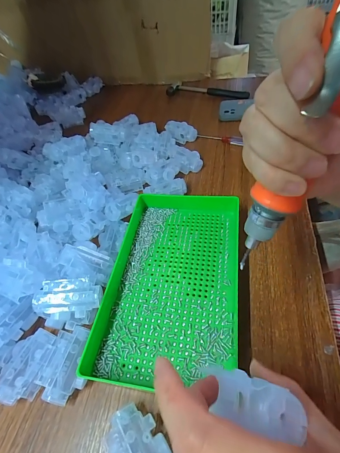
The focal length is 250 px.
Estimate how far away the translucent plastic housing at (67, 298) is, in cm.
27.1
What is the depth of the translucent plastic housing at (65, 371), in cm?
25.5
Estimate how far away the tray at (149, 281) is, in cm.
30.0
